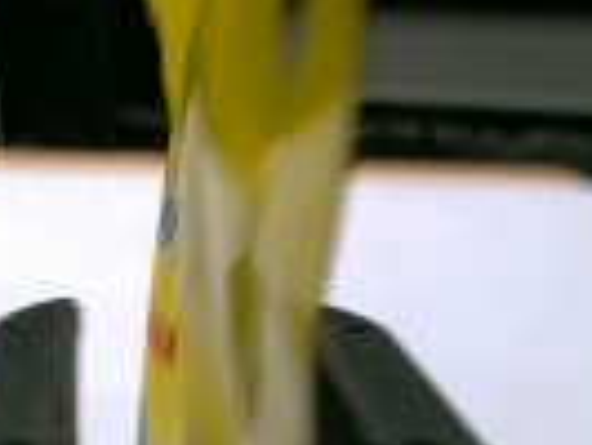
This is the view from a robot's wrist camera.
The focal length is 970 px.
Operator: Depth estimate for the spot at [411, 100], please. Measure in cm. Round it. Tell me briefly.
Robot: 180 centimetres, roughly.
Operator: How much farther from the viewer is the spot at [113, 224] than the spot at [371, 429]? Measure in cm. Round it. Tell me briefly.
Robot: 37 centimetres.
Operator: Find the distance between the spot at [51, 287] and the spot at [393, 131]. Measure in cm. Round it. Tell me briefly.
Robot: About 182 centimetres.
